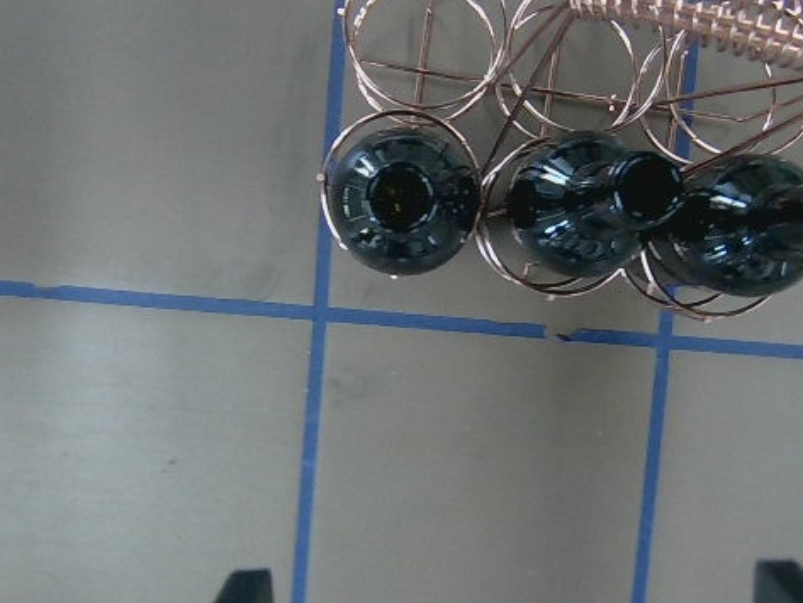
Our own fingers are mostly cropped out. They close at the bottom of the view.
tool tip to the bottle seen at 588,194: 8.1 inches.
